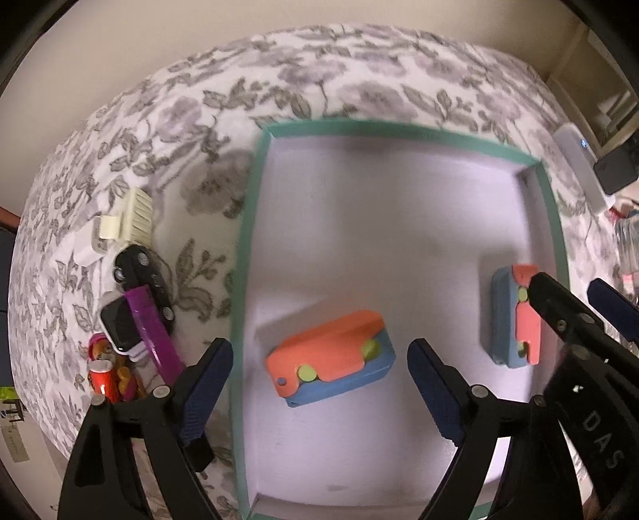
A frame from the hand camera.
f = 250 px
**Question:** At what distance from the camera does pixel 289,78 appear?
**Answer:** Approx. 19.3 cm.

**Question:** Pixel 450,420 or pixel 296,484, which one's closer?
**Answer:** Pixel 450,420.

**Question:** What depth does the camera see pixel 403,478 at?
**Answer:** Approx. 12.4 cm.

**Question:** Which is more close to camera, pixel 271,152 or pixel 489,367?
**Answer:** Pixel 489,367.

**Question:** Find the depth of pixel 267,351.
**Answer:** Approx. 15.0 cm.

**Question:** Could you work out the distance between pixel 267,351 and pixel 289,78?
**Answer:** Approx. 25.6 cm.

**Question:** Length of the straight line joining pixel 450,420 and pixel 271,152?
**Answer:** Approx. 19.2 cm.

